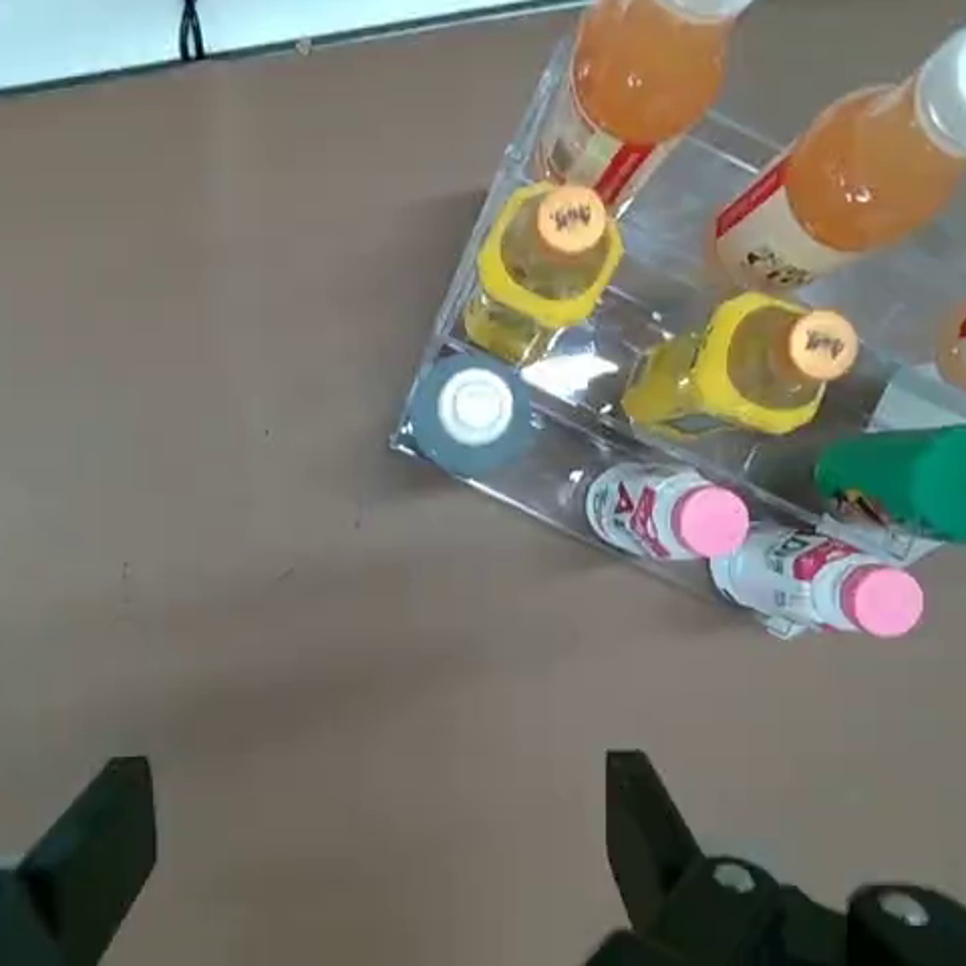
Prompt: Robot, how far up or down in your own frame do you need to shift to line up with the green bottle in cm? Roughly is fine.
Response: up by 3 centimetres

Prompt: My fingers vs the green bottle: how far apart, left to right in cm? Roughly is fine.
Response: right by 28 centimetres

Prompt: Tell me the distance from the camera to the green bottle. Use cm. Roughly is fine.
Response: 40 centimetres

